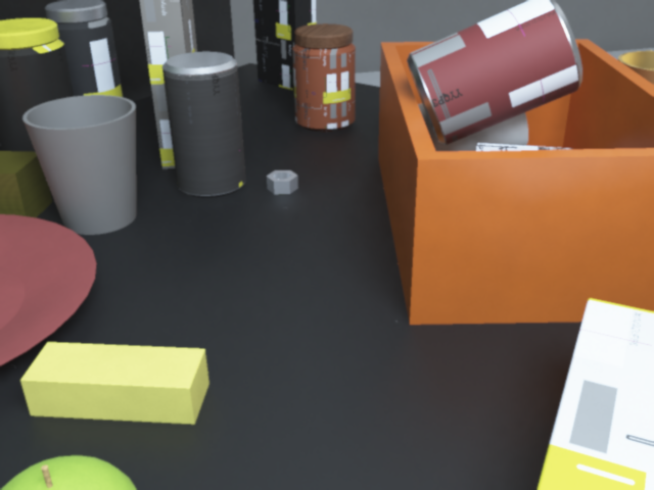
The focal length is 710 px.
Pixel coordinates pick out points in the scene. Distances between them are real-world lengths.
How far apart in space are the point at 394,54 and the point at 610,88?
18.8 centimetres

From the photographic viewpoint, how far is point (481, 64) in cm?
49.2

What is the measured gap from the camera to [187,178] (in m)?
0.653

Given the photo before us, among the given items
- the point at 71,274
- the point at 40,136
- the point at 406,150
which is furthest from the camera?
the point at 40,136

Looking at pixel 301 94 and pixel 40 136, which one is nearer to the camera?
pixel 40 136

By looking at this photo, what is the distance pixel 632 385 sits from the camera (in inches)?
12.82

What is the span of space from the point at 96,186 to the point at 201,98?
0.118 m

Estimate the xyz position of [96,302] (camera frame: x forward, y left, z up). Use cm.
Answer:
(50.9, 16.6, -4.2)

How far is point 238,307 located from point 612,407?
0.879 feet

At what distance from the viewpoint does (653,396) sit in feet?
1.046

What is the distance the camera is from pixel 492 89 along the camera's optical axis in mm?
495

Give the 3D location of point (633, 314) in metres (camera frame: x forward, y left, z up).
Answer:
(0.375, -0.162, -0.037)

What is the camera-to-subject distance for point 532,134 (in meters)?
0.718

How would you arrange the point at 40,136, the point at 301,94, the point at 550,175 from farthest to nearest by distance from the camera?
the point at 301,94
the point at 40,136
the point at 550,175

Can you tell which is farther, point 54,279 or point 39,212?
point 39,212

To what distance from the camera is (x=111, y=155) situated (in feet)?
1.868

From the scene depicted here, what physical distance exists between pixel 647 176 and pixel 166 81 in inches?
15.72

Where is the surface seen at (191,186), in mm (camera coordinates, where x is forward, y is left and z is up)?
(655, 125, 54)

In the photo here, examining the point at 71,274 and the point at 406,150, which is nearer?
the point at 406,150

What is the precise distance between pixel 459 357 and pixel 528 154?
0.437ft

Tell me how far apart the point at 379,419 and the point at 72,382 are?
17.3cm

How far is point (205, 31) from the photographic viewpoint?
105.5cm

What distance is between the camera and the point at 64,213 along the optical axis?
59.6cm
